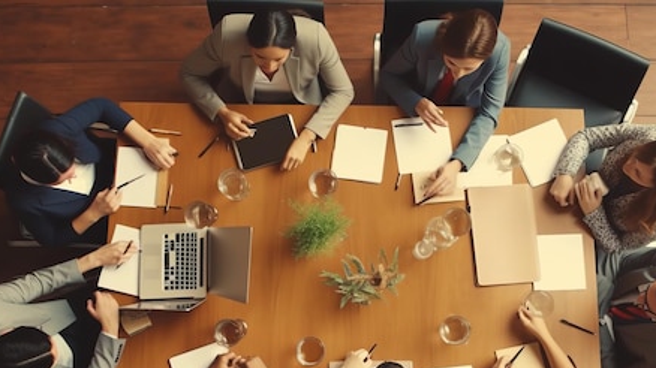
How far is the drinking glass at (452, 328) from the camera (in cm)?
204.7
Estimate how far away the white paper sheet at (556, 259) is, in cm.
209.8
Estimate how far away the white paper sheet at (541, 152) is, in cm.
220.9
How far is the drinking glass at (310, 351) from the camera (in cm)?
202.9
